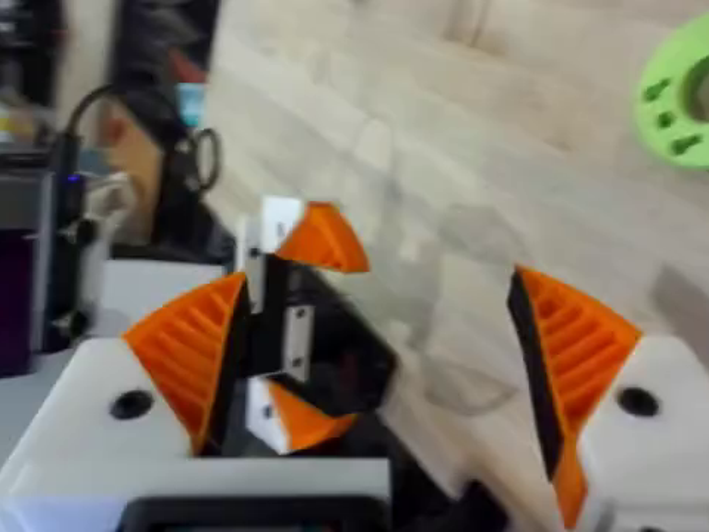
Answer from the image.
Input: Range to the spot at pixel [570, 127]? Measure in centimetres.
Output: The camera is 38.8 centimetres from the spot at pixel [570, 127].
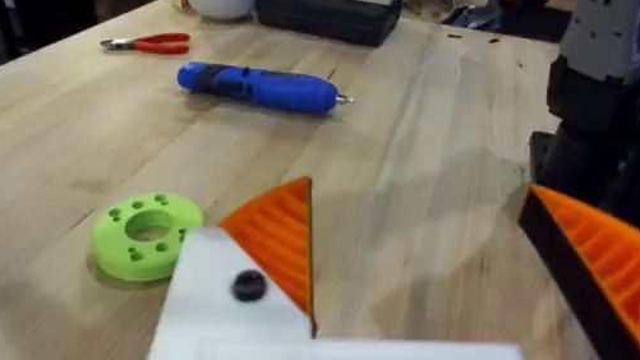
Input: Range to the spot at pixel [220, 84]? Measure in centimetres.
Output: The camera is 58.0 centimetres from the spot at pixel [220, 84].
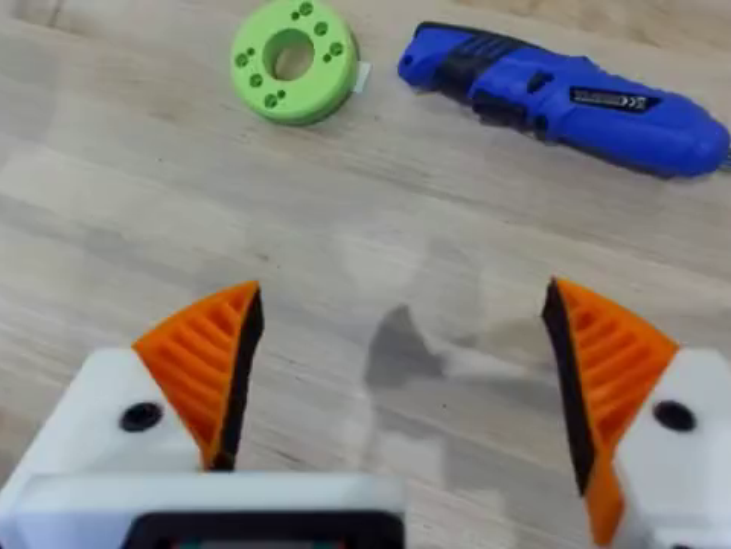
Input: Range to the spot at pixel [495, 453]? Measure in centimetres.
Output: The camera is 36.0 centimetres from the spot at pixel [495, 453].
